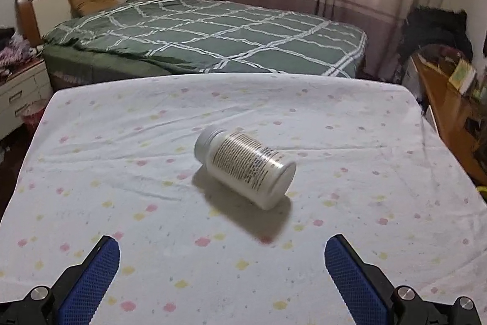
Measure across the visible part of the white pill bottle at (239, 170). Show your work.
Real span ~ 4.4 cm
Edge pixels: (228, 187), (258, 141)
Span in pixels = sqrt((258 - 228)**2 + (187 - 141)**2) = 55 px
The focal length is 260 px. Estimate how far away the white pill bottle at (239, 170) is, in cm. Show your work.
Depth = focal length * real span / span in pixels = 260 * 4.4 / 55 = 20.8 cm
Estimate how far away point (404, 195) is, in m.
0.226
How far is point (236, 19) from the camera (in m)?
1.597
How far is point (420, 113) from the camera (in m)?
0.334
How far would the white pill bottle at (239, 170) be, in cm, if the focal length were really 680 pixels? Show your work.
Depth = focal length * real span / span in pixels = 680 * 4.4 / 55 = 54.4 cm
